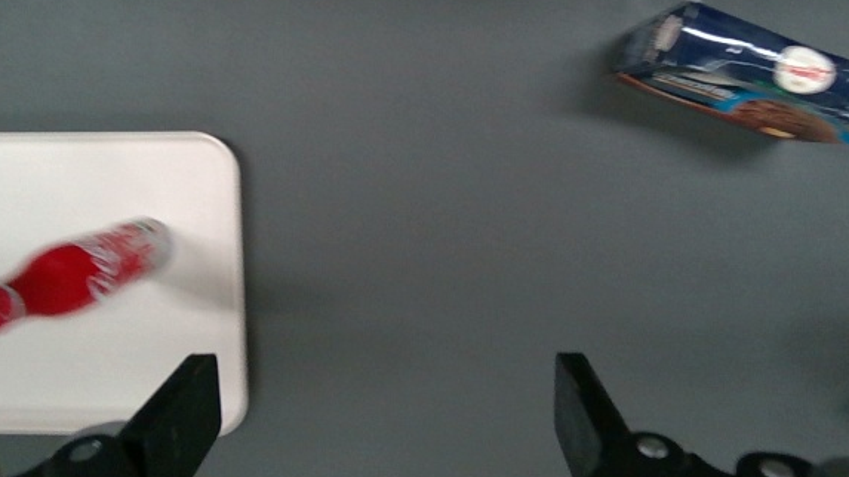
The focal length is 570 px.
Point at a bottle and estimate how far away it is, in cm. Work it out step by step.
Pixel: (73, 274)
Edges: (48, 247), (69, 312)
Apparent size = √((69 − 48)² + (312 − 247)²) = 68 px
Physical size ≈ 4.7 cm
Distance = focal length × physical size ÷ apparent size = 570 × 4.7 ÷ 68 = 39.4 cm
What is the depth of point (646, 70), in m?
0.41
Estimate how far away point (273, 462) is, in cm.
50.8
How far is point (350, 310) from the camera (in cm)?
49.8
